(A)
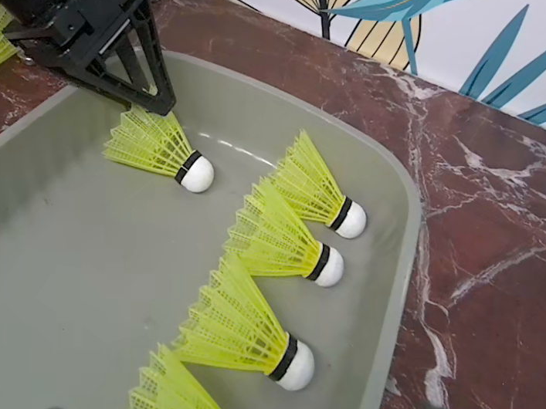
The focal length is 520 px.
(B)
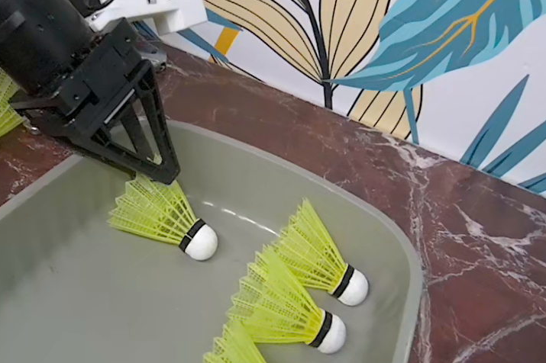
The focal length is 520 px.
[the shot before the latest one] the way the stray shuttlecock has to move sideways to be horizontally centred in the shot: right.
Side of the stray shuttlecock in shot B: left.
